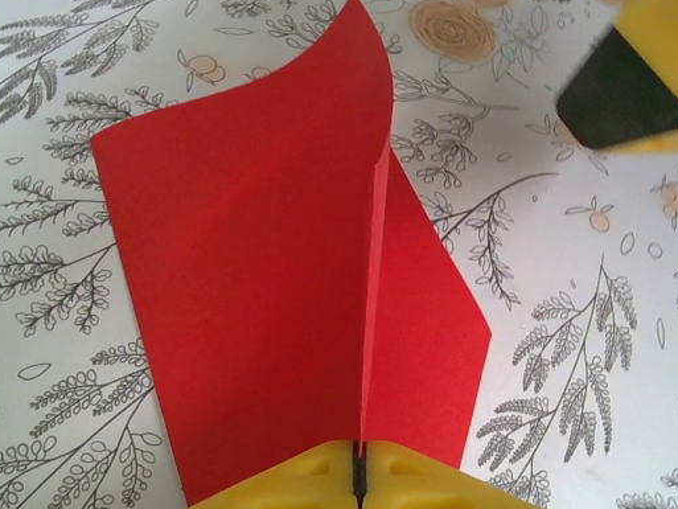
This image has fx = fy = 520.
Query: Tell me how far into the scene the spot at (583, 173) sits, measured from the camera. In m, please. Answer in a sentence.
Result: The distance between the lens and the spot at (583, 173) is 0.196 m.
Query: Which is farther from the spot the photo was taken from, the spot at (298, 313) or the spot at (453, 135)? Answer in a sentence.
Result: Of the spot at (298, 313) and the spot at (453, 135), the one farther from the camera is the spot at (453, 135).
Query: Using depth, how far is the spot at (648, 86) from the spot at (648, 69)? In m, please. Answer in a sentence.
Result: The Euclidean distance from the spot at (648, 86) to the spot at (648, 69) measures 0.004 m.
Query: The spot at (648, 86) and the spot at (502, 184): which one is nearer to the camera? Answer in a sentence.
Result: Between the spot at (648, 86) and the spot at (502, 184), the one closer to the camera is the spot at (648, 86).
Query: I need to know: is the spot at (539, 40) over 0.5 m from the camera?
Result: no
Query: the camera and the spot at (648, 69) less than 0.05 m apart?
Result: no
